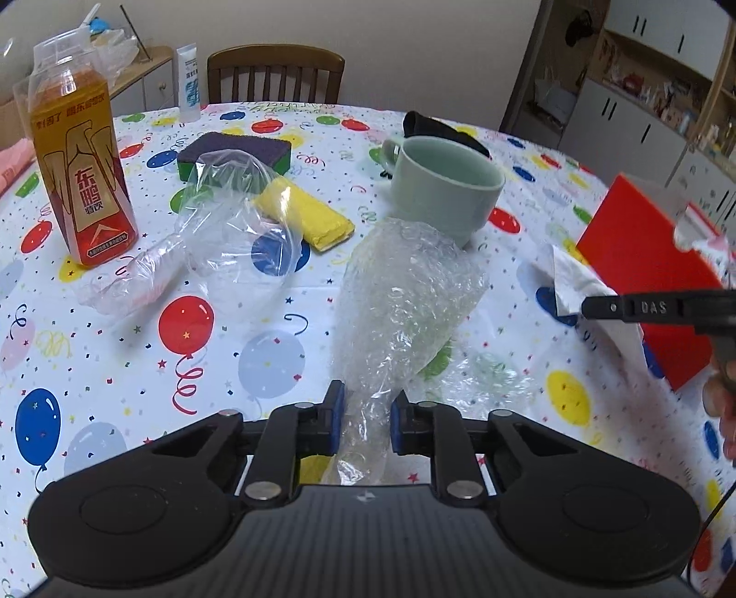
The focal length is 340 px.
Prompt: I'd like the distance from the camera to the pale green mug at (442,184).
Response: 22 cm

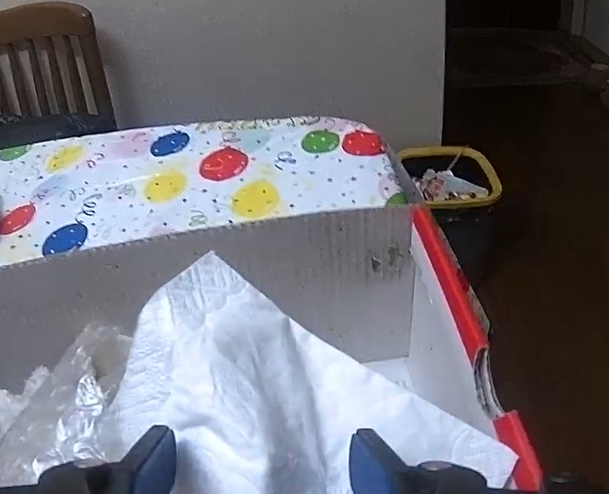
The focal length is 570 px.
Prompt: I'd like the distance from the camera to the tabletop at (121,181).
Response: 50 cm

